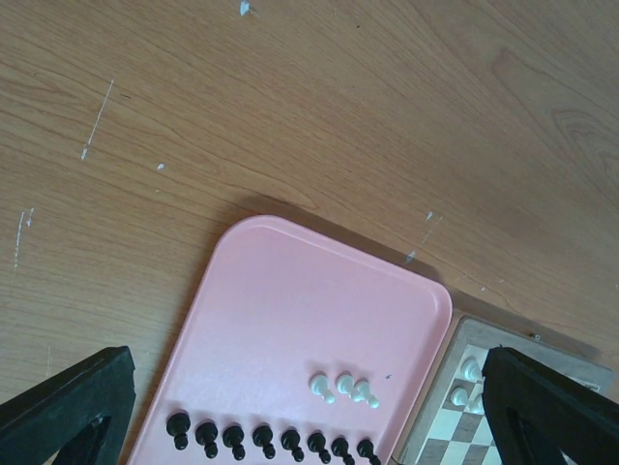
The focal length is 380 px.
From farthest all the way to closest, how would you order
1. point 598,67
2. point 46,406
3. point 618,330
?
point 618,330 → point 598,67 → point 46,406

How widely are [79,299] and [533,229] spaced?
1.292 ft

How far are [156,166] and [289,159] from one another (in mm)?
85

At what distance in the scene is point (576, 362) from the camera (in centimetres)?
41.4

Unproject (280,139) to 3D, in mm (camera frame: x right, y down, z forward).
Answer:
(-17, -62, 251)

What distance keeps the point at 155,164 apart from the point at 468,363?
306mm

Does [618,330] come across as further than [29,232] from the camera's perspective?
Yes

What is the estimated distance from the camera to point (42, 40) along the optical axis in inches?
7.46

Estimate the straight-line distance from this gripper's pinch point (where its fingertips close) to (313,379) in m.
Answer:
0.22

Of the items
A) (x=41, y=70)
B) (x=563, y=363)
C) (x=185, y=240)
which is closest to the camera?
(x=41, y=70)

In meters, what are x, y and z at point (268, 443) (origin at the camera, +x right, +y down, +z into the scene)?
(-0.028, 0.158, 0.285)

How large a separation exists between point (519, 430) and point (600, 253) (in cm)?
45.6

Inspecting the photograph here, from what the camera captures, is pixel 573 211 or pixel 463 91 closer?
pixel 463 91

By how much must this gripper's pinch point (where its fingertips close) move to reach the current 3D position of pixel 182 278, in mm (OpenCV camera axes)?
(-80, -6, 148)

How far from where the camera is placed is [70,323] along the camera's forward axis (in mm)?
222

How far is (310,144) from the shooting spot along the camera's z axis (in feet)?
0.85

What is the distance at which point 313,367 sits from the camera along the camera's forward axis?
11.71 inches

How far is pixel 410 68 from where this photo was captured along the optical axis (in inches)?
11.00

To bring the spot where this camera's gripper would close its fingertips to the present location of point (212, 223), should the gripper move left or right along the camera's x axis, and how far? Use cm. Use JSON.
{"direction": "left", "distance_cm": 6.1}

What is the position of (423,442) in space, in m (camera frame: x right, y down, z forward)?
(0.105, 0.186, 0.336)

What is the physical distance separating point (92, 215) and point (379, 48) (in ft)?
0.71

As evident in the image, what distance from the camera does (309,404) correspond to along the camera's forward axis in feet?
0.99

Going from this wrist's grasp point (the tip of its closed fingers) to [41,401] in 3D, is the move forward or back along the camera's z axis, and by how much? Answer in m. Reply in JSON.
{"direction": "back", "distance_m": 0.030}

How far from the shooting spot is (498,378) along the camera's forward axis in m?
0.09

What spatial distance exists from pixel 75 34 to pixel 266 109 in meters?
0.11

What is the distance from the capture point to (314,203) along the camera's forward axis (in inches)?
10.67

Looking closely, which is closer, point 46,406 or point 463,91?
point 46,406
